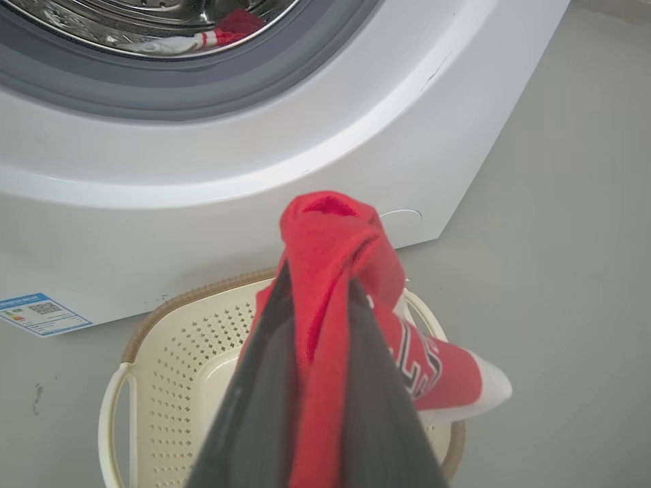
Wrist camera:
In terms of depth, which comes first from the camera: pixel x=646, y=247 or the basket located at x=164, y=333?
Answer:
basket located at x=164, y=333
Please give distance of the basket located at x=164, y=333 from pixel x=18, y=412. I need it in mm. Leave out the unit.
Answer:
269
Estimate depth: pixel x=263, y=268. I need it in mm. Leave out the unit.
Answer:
444
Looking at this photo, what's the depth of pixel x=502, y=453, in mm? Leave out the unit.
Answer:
422
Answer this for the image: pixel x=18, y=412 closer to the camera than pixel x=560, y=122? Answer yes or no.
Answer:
Yes.
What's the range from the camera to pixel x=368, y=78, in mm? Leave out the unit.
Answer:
277
